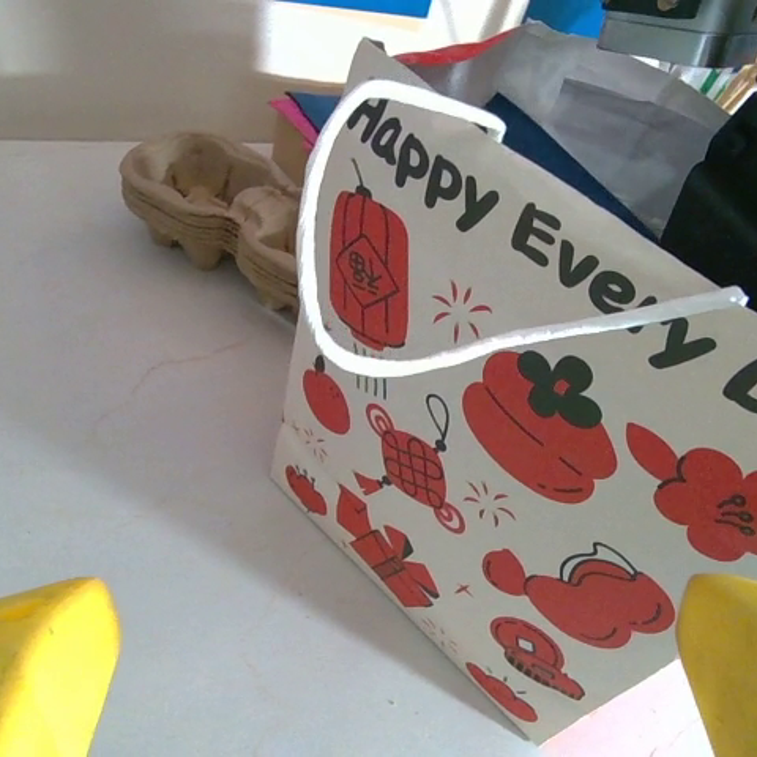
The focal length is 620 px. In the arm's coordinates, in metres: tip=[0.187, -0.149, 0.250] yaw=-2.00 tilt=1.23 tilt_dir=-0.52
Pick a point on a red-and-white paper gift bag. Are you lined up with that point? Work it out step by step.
Red-and-white paper gift bag: at (511, 442)
Going straight down, the gripper lands: below the image
Error right in the image ≈ 0.061 m
Error up in the image ≈ 0.096 m
Image right, in the arm's axes = (cos(yaw), sin(yaw)) = (cos(-2.00), sin(-2.00)) = (-0.416, -0.909)
Image up, in the arm's axes = (-sin(yaw), cos(yaw)) = (0.909, -0.416)
Move = error right × image right + error up × image up = 0.061 × (-0.416, -0.909) + 0.096 × (0.909, -0.416) = (0.062, -0.095) m
New position = tip + move = (0.187, -0.149) + (0.062, -0.095) = (0.249, -0.244) m
Distance to move = √(0.062² + (-0.095)²) = 0.113 m
Lined up (within 0.02 m)? 0.113 ≥ 0.02, so no
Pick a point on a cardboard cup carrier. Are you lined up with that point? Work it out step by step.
Cardboard cup carrier: at (204, 205)
Going straight down, the gripper lands: below the image
Error right in the image ≈ -0.093 m
Error up in the image ≈ 0.355 m
Image right, in the arm's axes = (cos(yaw), sin(yaw)) = (cos(-2.00), sin(-2.00)) = (-0.416, -0.909)
Image up, in the arm's axes = (-sin(yaw), cos(yaw)) = (0.909, -0.416)
Move = error right × image right + error up × image up = -0.093 × (-0.416, -0.909) + 0.355 × (0.909, -0.416) = (0.361, -0.063) m
New position = tip + move = (0.187, -0.149) + (0.361, -0.063) = (0.548, -0.212) m
Distance to move = √(0.361² + (-0.063)²) = 0.366 m
Lined up (within 0.02 m)? 0.366 ≥ 0.02, so no
